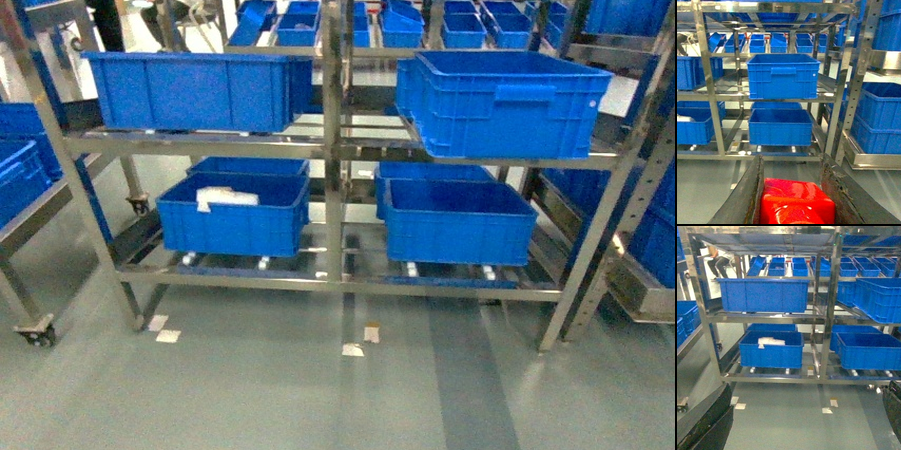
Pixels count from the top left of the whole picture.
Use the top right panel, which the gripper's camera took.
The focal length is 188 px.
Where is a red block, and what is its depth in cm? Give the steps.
Pixel: (796, 203)
Edges: (761, 201), (832, 201)
Size in the image = 832 - 761 = 71 px
Real size ≈ 2.7 cm
Distance = focal length * real size / size in the image = 188 * 2.7 / 71 = 7.1 cm
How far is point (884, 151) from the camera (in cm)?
103.5
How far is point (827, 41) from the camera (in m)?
1.46
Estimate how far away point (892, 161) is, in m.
1.04
